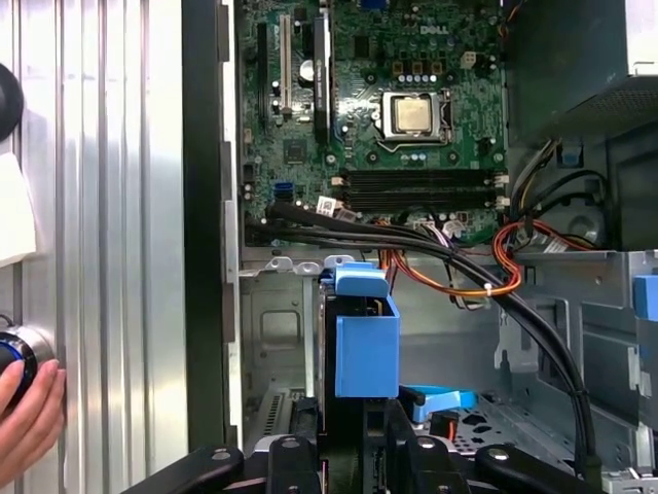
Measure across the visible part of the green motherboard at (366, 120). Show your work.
Actual size ~ 24.3 cm
Opposite edges: (243, 120), (503, 120)
Size in pixels = 503 - 243 = 260 px
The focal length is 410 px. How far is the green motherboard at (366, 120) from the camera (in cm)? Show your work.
Distance = focal length * actual size / size in pixels = 410 * 24.3 / 260 = 38.3 cm
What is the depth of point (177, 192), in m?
0.382
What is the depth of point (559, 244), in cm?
33.7
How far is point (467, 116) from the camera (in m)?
0.380
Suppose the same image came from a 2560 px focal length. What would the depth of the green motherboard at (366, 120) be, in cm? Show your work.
Distance = focal length * actual size / size in pixels = 2560 * 24.3 / 260 = 239.3 cm
